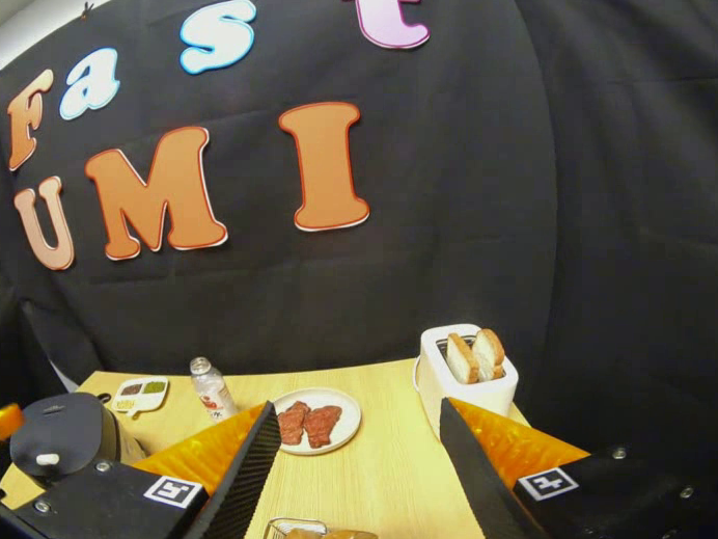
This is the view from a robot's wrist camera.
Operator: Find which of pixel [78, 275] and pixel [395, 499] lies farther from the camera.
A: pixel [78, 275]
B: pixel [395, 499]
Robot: A
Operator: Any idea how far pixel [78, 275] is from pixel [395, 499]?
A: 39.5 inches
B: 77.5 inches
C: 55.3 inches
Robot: A
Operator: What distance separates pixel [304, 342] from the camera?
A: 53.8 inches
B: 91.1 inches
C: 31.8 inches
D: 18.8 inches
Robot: C
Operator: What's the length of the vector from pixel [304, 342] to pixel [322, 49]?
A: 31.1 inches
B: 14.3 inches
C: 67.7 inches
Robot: A
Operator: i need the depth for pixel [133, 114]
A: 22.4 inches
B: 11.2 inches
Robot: A
